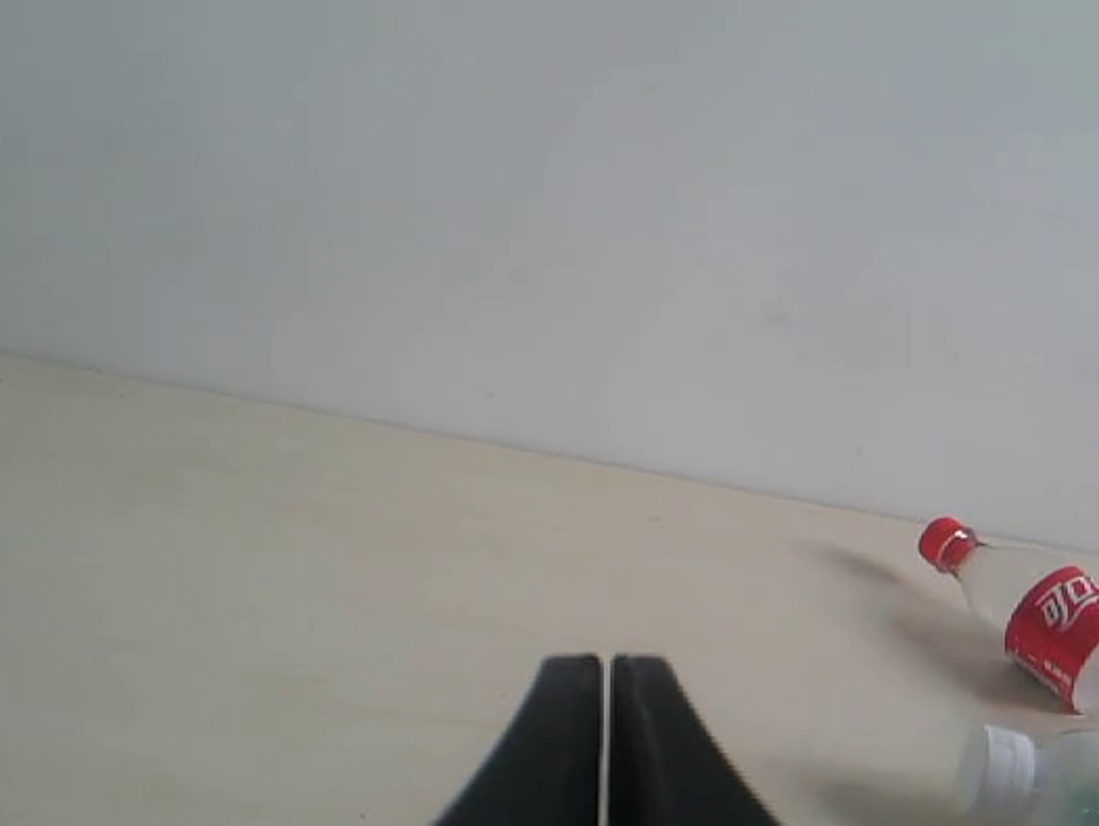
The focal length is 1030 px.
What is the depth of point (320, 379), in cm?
67.4
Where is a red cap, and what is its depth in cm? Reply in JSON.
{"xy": [947, 542], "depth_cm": 61.6}
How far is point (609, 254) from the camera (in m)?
0.64
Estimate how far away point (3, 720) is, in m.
0.39
